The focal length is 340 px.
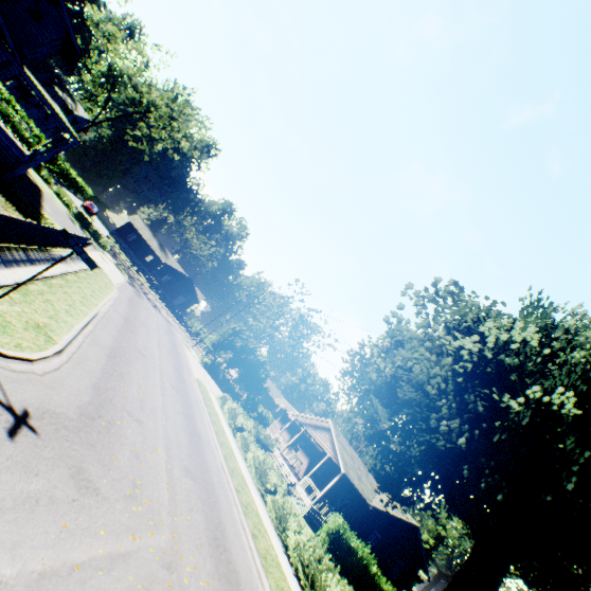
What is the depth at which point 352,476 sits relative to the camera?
2707 cm

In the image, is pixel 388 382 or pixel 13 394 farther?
pixel 388 382

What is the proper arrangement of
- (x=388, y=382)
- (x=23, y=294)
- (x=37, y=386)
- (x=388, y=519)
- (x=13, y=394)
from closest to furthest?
(x=13, y=394), (x=37, y=386), (x=23, y=294), (x=388, y=382), (x=388, y=519)

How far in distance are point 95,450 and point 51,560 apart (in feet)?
10.2

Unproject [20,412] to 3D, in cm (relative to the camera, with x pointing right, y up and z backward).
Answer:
(-493, -213, -631)

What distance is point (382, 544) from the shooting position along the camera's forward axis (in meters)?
28.9

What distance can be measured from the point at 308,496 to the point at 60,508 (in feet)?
91.2

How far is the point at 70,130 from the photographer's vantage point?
19839 mm

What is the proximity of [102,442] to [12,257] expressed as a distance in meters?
7.35

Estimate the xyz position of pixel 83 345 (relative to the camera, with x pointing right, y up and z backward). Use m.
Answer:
(-7.01, -1.70, -11.56)

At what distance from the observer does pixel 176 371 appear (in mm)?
23161

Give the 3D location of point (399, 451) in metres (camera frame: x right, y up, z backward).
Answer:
(6.27, -9.33, -19.68)

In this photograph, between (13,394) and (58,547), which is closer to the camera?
(58,547)

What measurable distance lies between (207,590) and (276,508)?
33.2 ft

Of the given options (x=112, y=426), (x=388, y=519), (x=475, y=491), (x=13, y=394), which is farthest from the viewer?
(x=388, y=519)

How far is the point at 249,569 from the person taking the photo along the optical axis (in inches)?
396

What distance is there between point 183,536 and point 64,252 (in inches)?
647

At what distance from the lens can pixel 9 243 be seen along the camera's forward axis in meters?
11.9

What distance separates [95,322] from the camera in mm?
14869

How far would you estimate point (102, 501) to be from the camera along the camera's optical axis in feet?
21.1

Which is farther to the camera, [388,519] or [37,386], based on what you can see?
[388,519]

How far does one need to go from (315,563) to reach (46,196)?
105 ft

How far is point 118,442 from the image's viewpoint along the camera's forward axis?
868 centimetres
